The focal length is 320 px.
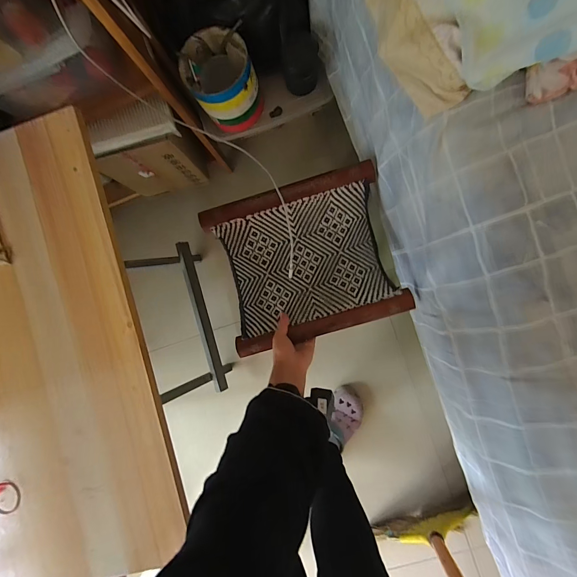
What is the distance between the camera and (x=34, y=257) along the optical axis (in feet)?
1.44

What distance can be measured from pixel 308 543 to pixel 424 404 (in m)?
0.49

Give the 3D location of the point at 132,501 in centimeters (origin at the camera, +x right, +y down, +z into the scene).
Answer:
(-20.8, 28.5, 42.5)

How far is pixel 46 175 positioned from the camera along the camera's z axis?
1.399 feet

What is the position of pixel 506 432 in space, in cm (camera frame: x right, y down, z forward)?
(32.9, 21.8, 48.1)

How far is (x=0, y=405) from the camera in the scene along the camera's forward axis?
458 millimetres

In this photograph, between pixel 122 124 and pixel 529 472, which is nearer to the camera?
pixel 529 472

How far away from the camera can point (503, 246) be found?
424mm

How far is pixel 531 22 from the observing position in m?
0.32

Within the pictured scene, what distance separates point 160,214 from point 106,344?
553 mm

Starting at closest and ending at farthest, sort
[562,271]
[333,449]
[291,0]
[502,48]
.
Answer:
[502,48]
[562,271]
[291,0]
[333,449]

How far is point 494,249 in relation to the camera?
0.43m

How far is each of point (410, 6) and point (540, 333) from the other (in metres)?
0.45

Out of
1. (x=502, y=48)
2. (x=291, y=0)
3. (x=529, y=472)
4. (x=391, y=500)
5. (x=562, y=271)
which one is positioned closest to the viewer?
(x=502, y=48)

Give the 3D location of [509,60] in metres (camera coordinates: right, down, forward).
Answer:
(0.239, -0.247, 0.344)

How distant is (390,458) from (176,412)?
653mm

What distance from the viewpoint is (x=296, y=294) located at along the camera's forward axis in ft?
1.98

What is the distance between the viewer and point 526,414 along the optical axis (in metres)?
0.45

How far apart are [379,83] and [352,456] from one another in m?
0.99

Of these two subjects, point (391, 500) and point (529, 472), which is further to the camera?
point (391, 500)

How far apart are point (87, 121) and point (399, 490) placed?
1.20 meters

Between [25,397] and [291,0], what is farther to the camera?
[291,0]

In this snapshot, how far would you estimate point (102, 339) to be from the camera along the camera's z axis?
1.395 ft
